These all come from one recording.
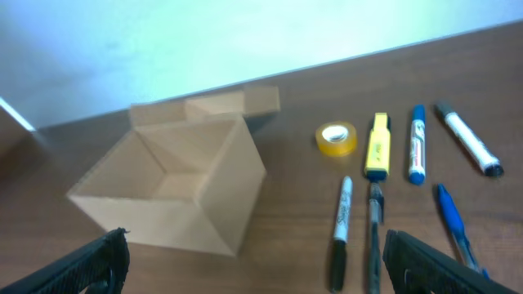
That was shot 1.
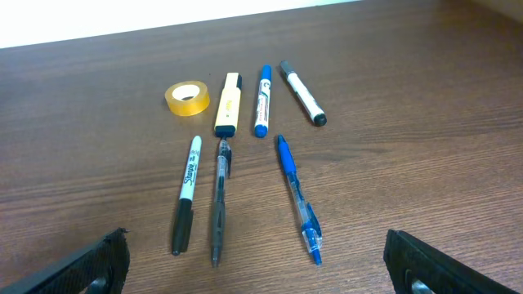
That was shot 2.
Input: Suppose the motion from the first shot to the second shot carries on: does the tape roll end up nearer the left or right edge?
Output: left
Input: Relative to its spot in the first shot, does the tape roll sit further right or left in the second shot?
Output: left
